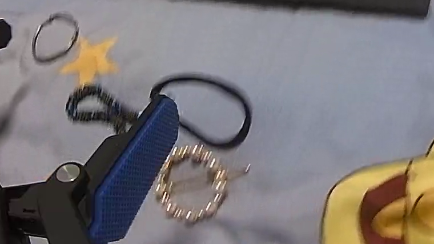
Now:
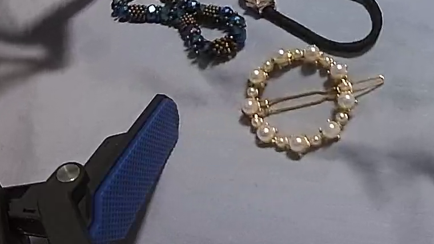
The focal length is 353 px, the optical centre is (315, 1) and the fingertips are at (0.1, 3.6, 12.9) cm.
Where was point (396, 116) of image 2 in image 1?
[256, 198]
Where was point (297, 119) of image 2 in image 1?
[190, 197]
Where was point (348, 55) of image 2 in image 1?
[225, 149]
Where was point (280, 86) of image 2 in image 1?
[179, 173]
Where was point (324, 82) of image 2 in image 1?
[206, 171]
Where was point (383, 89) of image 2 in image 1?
[249, 176]
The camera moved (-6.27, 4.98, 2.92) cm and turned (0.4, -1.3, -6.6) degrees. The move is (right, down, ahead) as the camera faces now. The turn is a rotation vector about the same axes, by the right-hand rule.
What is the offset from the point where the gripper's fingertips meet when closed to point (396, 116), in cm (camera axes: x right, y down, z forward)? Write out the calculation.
Match in image 1: (256, 198)
Lens distortion: too large to triangulate
Estimated depth ≈ 11.6 cm
Right of the camera ≈ 2.8 cm
Down from the camera ≈ 4.0 cm
Offset = (right, down, depth) − fingertips = (2.8, 4.0, 11.6) − (0.1, 3.6, 12.9) = (2.7, 0.4, -1.3) cm
Would closing now pinch that exact spot? maybe
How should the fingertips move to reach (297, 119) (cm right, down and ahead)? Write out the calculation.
Match in image 1: (190, 197)
Lens distortion: too large to triangulate
Estimated depth ≈ 11.8 cm
Right of the camera ≈ -0.6 cm
Down from the camera ≈ 4.1 cm
Offset = (right, down, depth) − fingertips = (-0.6, 4.1, 11.8) − (0.1, 3.6, 12.9) = (-0.7, 0.5, -1.1) cm
Would closing now pinch that exact spot? yes
